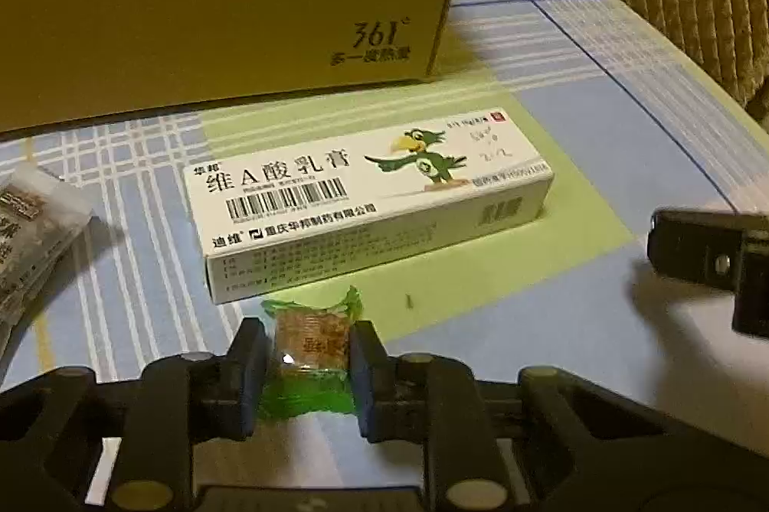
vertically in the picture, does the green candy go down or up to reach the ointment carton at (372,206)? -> up
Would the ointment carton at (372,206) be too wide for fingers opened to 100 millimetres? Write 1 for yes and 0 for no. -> 0
